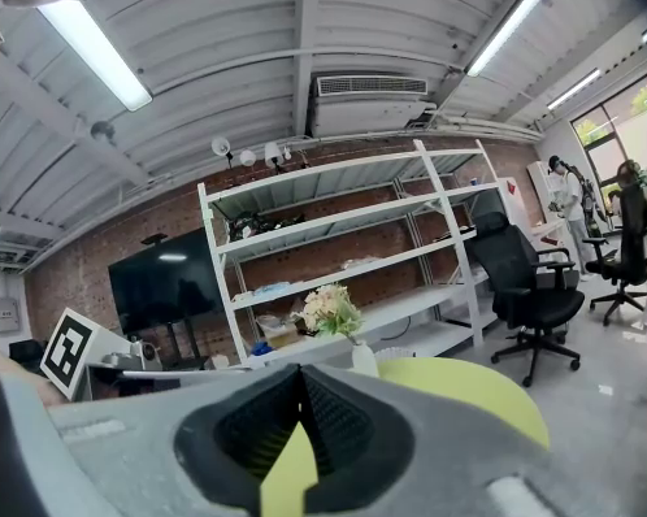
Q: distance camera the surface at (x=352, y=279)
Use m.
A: Approximately 2.25 m
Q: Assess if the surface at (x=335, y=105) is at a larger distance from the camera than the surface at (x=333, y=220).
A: Yes
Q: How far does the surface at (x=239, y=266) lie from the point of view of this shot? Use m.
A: Approximately 2.02 m
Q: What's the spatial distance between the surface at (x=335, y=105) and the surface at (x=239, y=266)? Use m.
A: Approximately 2.04 m
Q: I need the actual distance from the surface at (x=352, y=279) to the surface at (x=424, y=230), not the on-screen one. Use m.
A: Approximately 1.16 m
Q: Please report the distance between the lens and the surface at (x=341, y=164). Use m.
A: Approximately 1.65 m
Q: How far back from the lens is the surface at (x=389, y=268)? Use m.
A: Approximately 2.34 m
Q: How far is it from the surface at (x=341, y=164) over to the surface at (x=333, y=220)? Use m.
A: Approximately 0.53 m
